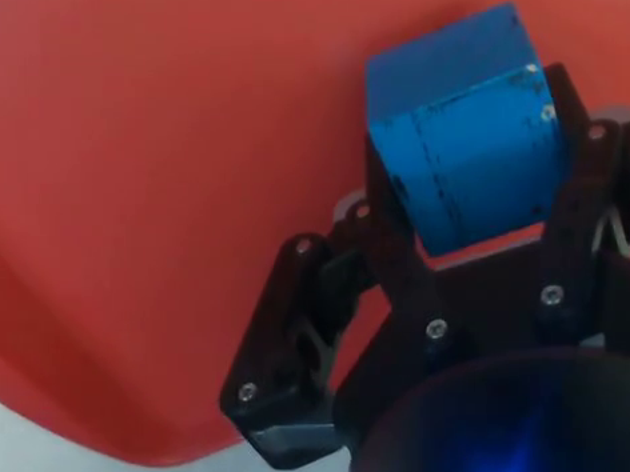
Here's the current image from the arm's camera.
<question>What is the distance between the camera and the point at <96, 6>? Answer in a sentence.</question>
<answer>Measured from the camera, the point at <96, 6> is 28.3 cm away.</answer>
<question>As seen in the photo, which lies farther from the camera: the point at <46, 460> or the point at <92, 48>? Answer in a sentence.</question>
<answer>Of the pair the point at <46, 460> and the point at <92, 48>, the one farther out is the point at <46, 460>.</answer>
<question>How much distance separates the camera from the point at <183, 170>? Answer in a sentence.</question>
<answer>The camera is separated from the point at <183, 170> by 31.4 cm.</answer>
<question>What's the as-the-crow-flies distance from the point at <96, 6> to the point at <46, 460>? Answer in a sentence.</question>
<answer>The distance from the point at <96, 6> to the point at <46, 460> is 22.5 cm.</answer>
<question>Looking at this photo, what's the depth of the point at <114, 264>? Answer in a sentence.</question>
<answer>From where the picture was taken, the point at <114, 264> is about 33.7 cm away.</answer>
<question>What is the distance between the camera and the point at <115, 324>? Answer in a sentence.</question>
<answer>The distance between the camera and the point at <115, 324> comes out to 35.2 cm.</answer>
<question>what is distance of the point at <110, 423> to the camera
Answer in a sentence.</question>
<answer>The range from the camera to the point at <110, 423> is 36.1 cm.</answer>
